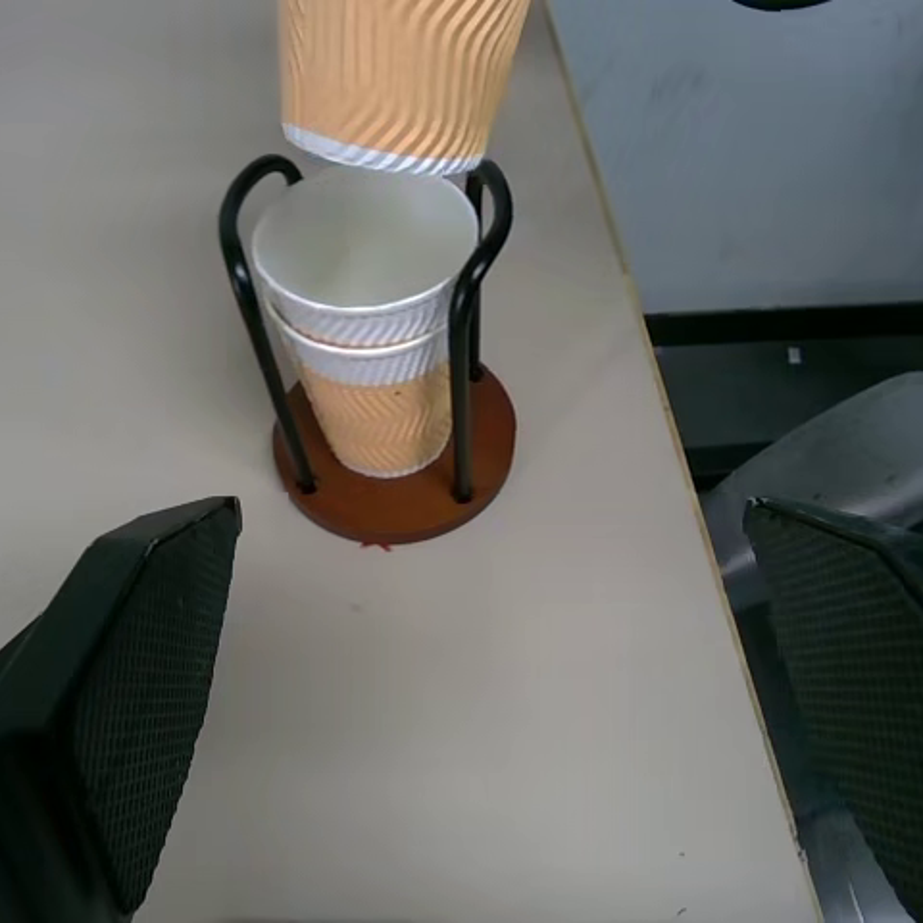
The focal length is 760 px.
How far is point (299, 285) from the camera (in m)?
0.228
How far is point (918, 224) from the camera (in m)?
0.914
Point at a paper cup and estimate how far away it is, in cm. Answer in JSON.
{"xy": [393, 81], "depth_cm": 16.8}
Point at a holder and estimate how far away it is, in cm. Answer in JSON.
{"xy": [414, 508], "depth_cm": 30.1}
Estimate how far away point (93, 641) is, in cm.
6.5
